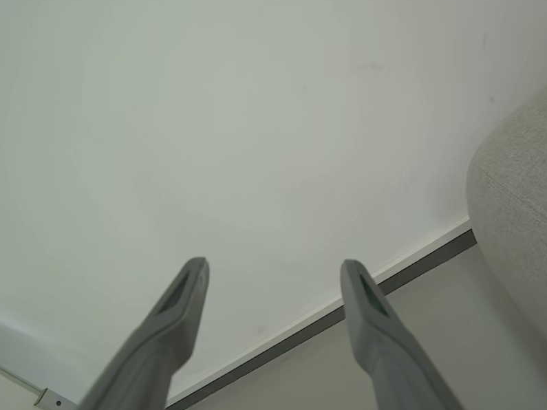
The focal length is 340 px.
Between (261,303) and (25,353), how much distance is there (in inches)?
28.13

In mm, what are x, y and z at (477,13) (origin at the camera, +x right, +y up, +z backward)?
(309, 291, -530)

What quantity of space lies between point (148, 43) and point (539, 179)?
1.858 feet

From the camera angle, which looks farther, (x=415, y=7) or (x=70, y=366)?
(x=70, y=366)

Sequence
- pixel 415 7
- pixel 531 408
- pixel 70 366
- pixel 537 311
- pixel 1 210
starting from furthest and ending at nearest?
1. pixel 70 366
2. pixel 1 210
3. pixel 415 7
4. pixel 531 408
5. pixel 537 311

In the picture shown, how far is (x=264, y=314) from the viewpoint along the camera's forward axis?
2.652 ft

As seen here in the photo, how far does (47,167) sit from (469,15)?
0.781 meters

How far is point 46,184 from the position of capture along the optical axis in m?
0.684

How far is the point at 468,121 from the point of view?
599 millimetres

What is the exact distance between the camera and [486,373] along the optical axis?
0.496m

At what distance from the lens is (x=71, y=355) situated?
901 mm

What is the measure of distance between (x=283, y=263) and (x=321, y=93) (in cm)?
35.5

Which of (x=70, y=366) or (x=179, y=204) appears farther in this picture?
(x=70, y=366)

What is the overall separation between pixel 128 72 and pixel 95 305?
55.6cm

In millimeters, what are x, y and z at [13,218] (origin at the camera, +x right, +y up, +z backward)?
(-558, -28, -721)

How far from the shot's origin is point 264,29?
0.555m

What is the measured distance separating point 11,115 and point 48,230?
24.0 cm

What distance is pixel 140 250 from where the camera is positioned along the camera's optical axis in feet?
2.429

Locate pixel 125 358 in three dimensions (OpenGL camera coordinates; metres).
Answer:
(-0.032, -0.033, -0.070)

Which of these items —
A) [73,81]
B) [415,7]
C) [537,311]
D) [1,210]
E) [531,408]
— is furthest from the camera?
[1,210]

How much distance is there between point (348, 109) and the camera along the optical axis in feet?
1.965

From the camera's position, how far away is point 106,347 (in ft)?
2.882

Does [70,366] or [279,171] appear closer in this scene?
[279,171]
